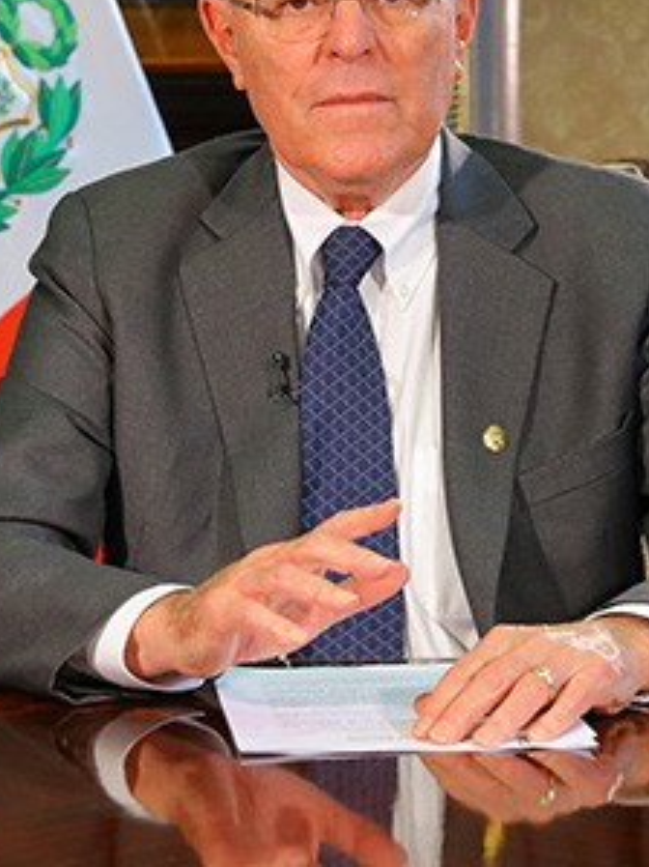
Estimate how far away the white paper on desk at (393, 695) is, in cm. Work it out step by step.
Edge pixels: (228, 733), (588, 723)
True span: about 26.7 cm
Apparent span = sqrt((588 - 228)^2 + (733 - 723)^2) = 360 px
Focal length: about 2600 px
Distance from the camera = focal length * true span / apparent span = 2600 * 26.7 / 360 = 192.8 cm
